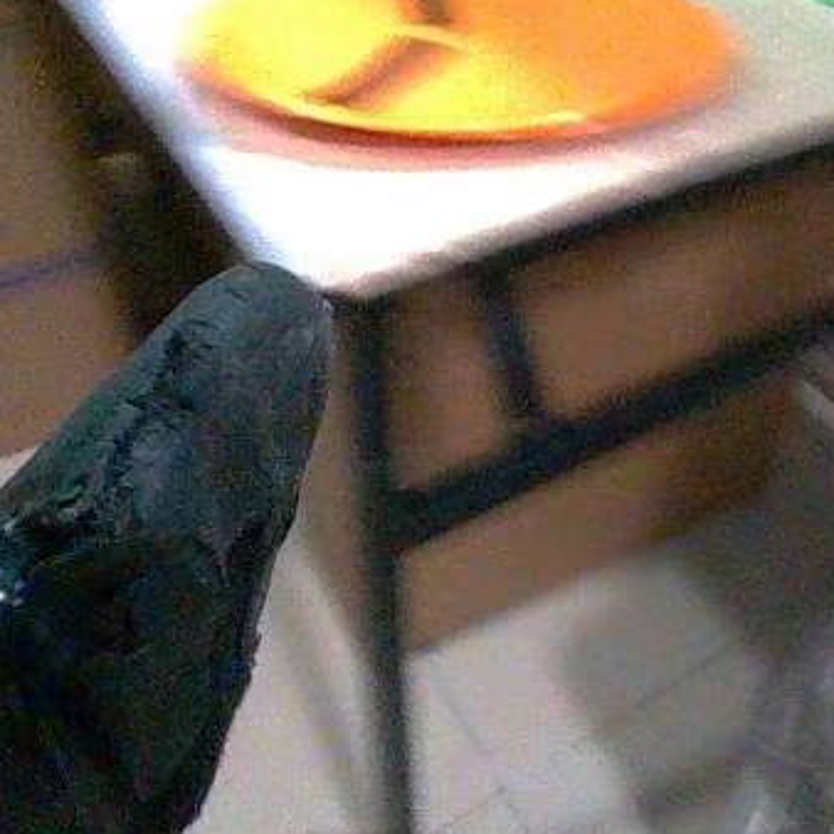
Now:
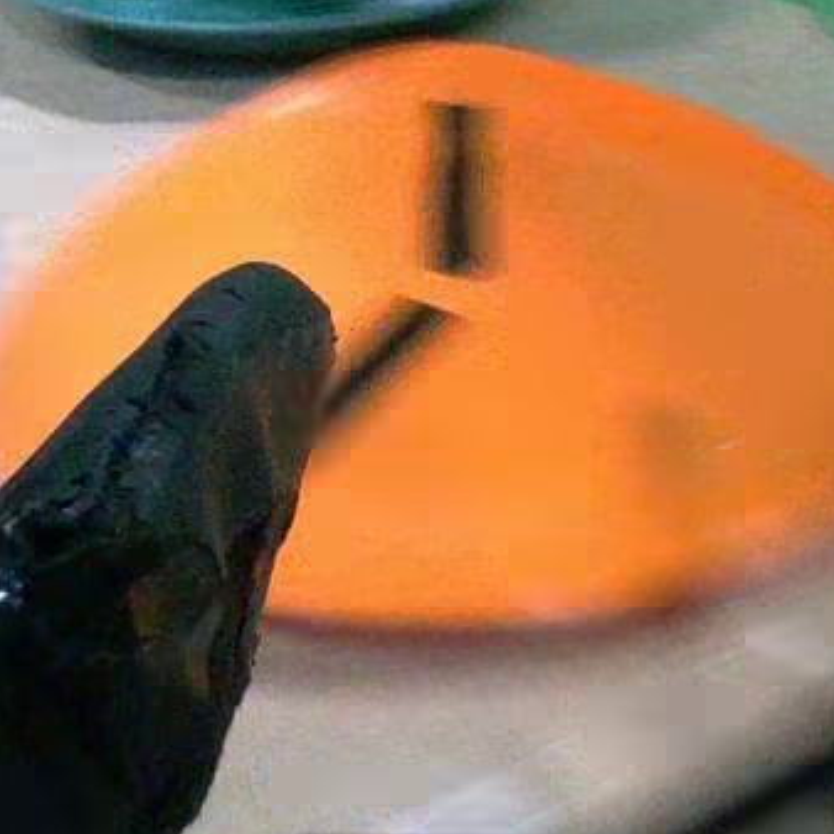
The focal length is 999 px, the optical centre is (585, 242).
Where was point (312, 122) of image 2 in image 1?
out of view
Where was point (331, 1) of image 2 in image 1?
out of view
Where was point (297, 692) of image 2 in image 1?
[404, 164]
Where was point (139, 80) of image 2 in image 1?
out of view
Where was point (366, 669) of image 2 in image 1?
[435, 159]
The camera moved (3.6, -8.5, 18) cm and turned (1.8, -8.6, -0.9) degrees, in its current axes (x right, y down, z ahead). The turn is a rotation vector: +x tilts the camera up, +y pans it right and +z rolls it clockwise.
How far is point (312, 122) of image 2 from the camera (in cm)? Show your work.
Match in image 1: out of view, so can't triangulate
Estimated depth ≈ 29.9 cm
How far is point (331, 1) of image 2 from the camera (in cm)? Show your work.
Match in image 1: out of view, so can't triangulate
Estimated depth ≈ 34.7 cm
